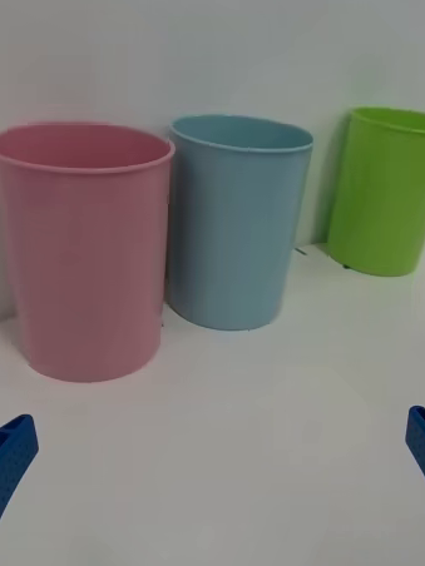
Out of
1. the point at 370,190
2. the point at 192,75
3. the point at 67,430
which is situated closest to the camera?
the point at 67,430

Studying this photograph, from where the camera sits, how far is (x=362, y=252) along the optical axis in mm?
745

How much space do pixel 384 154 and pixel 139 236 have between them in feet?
1.314

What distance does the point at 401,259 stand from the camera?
29.15 inches

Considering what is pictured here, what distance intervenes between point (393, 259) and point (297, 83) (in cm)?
29.3

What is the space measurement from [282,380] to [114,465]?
0.196m

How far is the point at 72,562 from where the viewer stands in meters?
0.337

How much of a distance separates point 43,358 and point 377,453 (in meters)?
0.332

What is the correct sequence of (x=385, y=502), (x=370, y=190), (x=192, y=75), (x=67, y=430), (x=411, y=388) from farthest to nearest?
(x=370, y=190) > (x=192, y=75) > (x=411, y=388) > (x=67, y=430) > (x=385, y=502)

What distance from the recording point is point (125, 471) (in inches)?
15.99

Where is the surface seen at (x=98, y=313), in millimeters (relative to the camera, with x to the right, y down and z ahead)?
(-106, 29, 463)

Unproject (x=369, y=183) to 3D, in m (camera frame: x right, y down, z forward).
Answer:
(0.225, -0.143, 0.702)

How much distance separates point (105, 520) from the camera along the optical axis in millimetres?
366

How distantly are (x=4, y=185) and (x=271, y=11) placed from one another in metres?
0.388

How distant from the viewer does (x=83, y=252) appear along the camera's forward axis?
0.426 m

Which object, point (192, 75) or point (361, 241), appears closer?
point (192, 75)

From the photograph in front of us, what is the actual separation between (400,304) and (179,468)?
0.411 metres

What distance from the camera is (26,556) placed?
339 millimetres

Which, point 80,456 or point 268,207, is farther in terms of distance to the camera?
point 268,207

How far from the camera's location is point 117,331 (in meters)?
0.481

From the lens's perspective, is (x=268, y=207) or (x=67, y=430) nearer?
(x=67, y=430)

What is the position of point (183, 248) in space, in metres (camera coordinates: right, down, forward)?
(-0.033, -0.040, 0.573)

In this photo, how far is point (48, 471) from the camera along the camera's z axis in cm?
40.3
